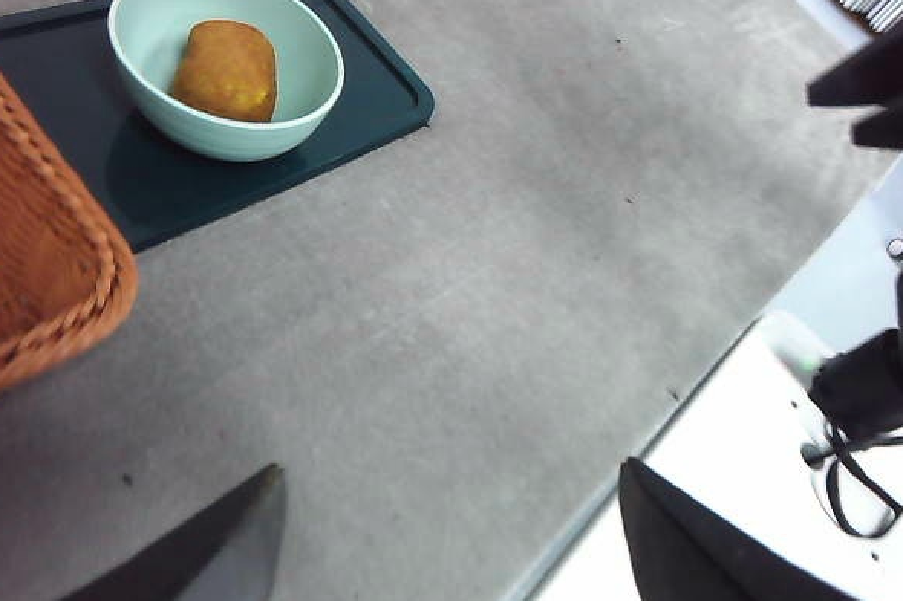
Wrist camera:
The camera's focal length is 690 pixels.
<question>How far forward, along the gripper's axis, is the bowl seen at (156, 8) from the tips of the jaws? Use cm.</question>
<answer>32.0 cm</answer>
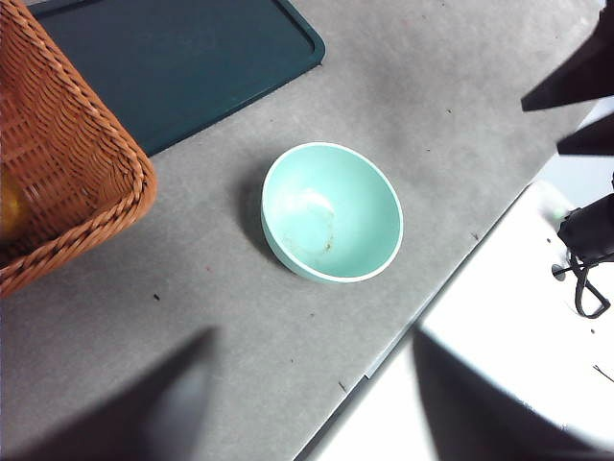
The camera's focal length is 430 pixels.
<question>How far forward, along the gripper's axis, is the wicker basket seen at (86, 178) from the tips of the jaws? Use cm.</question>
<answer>20.5 cm</answer>
